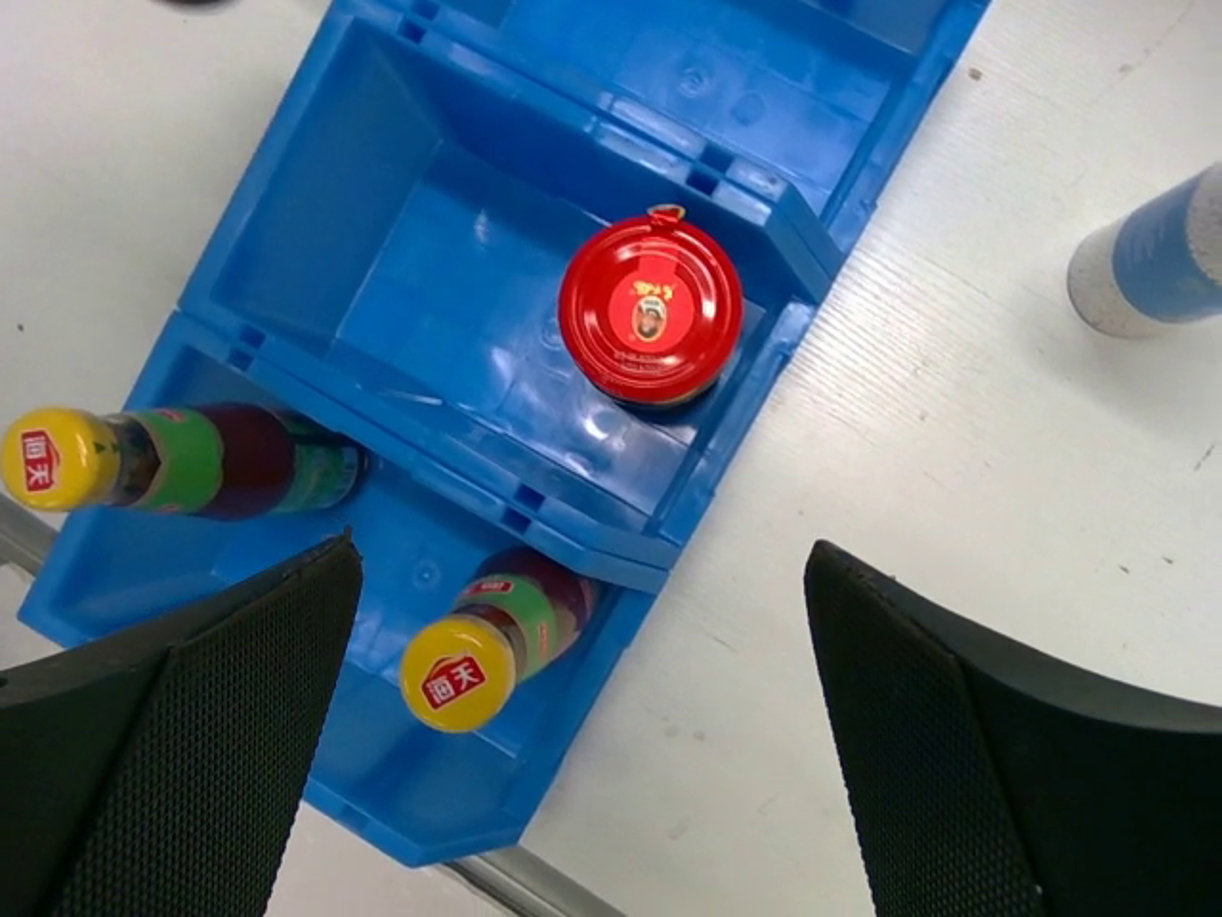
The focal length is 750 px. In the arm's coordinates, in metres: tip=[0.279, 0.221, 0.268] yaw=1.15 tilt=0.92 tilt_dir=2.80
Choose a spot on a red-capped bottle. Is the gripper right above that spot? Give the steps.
Red-capped bottle: pixel (652, 310)
Where the gripper would land: (650, 513)
Error right in the image ≈ 0.008 m
Error up in the image ≈ 0.076 m
Image right, in the arm's axes = (cos(yaw), sin(yaw)) = (cos(1.15), sin(1.15)) = (0.408, 0.913)
Image up, in the arm's axes = (-sin(yaw), cos(yaw)) = (-0.913, 0.408)
Move = error right × image right + error up × image up = 0.008 × (0.408, 0.913) + 0.076 × (-0.913, 0.408) = (-0.066, 0.038) m
New position = tip + move = (0.279, 0.221) + (-0.066, 0.038) = (0.213, 0.259) m
Distance to move = √((-0.066)² + 0.038²) = 0.076 m
Lined up (within 0.02 m)? 0.076 ≥ 0.02, so no
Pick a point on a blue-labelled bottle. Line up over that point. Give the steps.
Blue-labelled bottle: pixel (1152, 258)
Where the gripper would land: (650, 513)
Error right in the image ≈ 0.218 m
Error up in the image ≈ 0.113 m
Image right, in the arm's axes = (cos(yaw), sin(yaw)) = (cos(1.15), sin(1.15)) = (0.408, 0.913)
Image up, in the arm's axes = (-sin(yaw), cos(yaw)) = (-0.913, 0.408)
Move = error right × image right + error up × image up = 0.218 × (0.408, 0.913) + 0.113 × (-0.913, 0.408) = (-0.014, 0.245) m
New position = tip + move = (0.279, 0.221) + (-0.014, 0.245) = (0.265, 0.466) m
Distance to move = √((-0.014)² + 0.245²) = 0.245 m
Lined up to begin with (within 0.02 m)? 0.245 ≥ 0.02, so no
